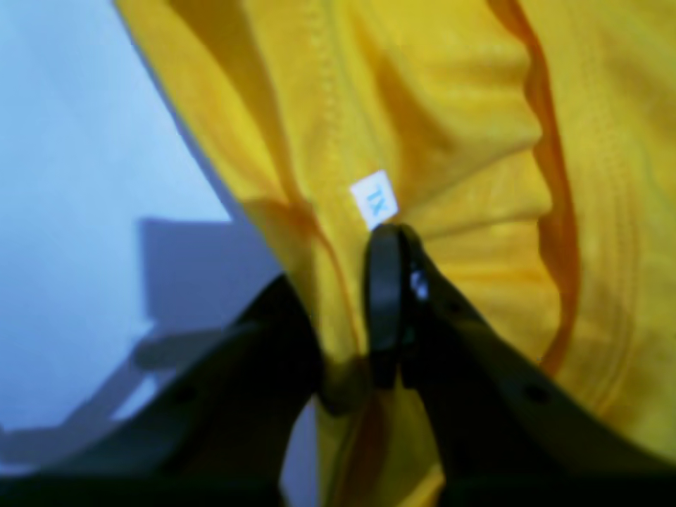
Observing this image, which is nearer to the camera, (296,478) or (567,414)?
(567,414)

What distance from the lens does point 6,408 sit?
4.70 inches

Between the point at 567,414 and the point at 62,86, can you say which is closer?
the point at 567,414

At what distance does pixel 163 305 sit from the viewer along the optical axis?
121 mm

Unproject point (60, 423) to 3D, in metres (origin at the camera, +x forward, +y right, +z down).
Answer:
(0.124, -0.086, 0.053)

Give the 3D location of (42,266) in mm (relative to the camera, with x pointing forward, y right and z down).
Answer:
(111, -81, 4)

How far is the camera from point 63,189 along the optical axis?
106mm

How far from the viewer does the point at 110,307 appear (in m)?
0.118

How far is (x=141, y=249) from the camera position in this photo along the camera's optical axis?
115mm

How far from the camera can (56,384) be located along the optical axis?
121mm

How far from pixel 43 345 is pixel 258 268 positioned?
0.065 m

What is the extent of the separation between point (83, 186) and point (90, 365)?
5.5cm

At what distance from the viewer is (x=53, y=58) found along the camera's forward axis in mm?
96

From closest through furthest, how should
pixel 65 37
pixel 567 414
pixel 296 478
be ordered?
1. pixel 567 414
2. pixel 65 37
3. pixel 296 478

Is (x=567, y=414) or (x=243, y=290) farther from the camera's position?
(x=243, y=290)

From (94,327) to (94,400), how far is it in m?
0.025

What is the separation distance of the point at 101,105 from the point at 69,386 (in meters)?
0.084

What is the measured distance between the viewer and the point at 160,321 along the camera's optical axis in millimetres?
123

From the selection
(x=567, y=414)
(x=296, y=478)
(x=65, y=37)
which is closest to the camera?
(x=567, y=414)

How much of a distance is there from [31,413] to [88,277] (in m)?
0.048

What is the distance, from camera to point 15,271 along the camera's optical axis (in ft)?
0.360

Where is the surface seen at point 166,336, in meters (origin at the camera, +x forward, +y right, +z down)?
(0.124, -0.054, 0.026)
